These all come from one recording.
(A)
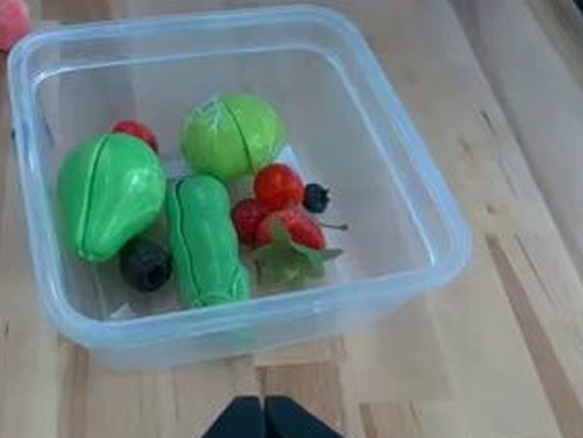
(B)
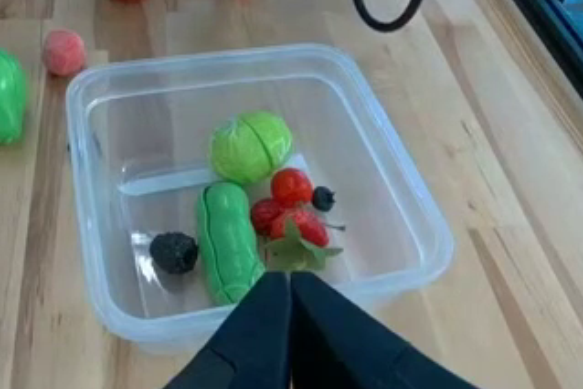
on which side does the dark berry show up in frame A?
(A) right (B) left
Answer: B
